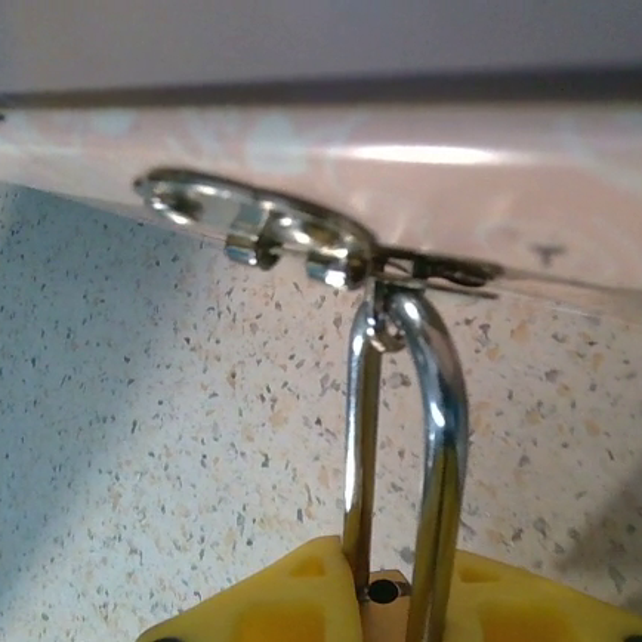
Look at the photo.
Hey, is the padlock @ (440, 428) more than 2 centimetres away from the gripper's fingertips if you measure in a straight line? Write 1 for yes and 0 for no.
1

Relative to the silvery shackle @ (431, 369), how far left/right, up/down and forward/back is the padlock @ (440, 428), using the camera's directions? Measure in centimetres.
right by 0.1 centimetres; down by 0.6 centimetres; back by 0.0 centimetres

